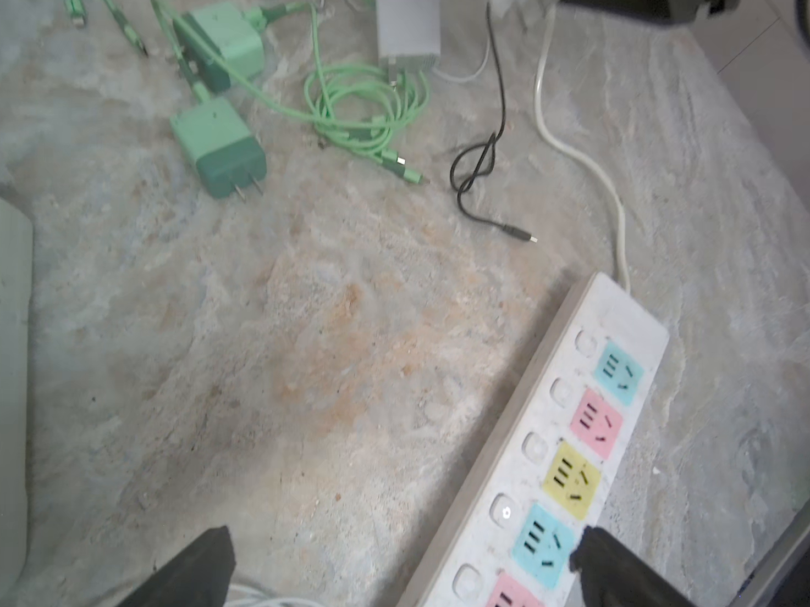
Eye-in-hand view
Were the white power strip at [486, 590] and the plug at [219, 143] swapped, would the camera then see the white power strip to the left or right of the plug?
left
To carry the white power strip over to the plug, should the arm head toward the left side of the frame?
yes
